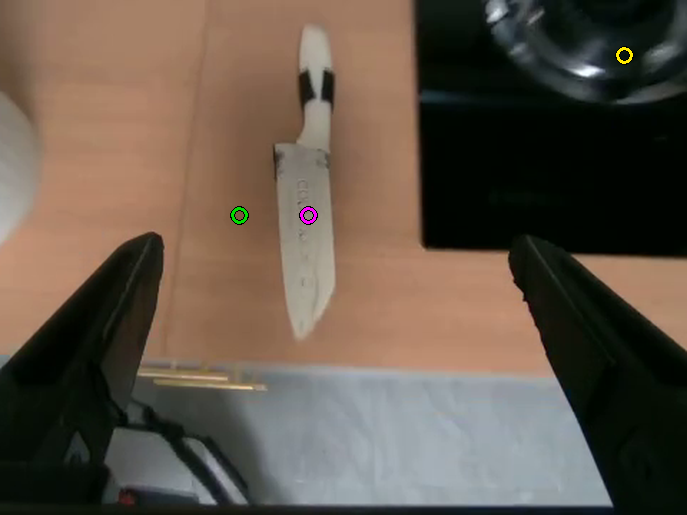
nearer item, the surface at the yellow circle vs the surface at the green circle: the surface at the green circle
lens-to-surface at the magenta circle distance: 37 centimeters
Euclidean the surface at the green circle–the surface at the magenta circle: 6 centimeters
